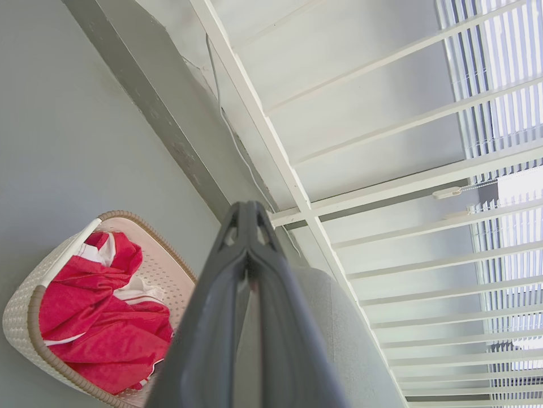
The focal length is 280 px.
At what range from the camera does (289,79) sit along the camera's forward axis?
3.133 ft

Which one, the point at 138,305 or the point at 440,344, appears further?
the point at 440,344

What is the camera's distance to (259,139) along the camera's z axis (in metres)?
1.09

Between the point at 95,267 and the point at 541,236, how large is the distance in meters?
1.34

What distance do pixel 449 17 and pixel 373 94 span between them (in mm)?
284

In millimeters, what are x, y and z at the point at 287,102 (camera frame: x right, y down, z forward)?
(43, -287, 782)

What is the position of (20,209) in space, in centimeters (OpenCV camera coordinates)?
(-38.7, 0.9, 37.6)

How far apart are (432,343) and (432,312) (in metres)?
0.19

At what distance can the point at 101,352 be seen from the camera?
380 millimetres

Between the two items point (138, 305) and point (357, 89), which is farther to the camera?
point (357, 89)

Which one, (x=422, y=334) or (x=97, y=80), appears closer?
(x=97, y=80)

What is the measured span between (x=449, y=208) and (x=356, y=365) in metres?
0.73

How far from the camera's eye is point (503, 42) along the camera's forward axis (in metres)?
0.70

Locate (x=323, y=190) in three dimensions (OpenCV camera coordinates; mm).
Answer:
(220, -60, 1219)

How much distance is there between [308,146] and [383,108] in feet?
0.93

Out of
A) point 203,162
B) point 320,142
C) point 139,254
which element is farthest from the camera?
point 320,142

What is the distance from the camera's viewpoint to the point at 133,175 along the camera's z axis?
24.01 inches

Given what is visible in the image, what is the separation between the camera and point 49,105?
0.46m

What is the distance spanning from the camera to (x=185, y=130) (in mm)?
733

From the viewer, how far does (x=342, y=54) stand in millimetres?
893

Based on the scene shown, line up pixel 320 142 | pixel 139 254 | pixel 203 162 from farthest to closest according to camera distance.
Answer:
pixel 320 142 > pixel 203 162 > pixel 139 254

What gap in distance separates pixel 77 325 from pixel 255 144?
0.88 meters

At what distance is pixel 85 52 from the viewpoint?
564 millimetres
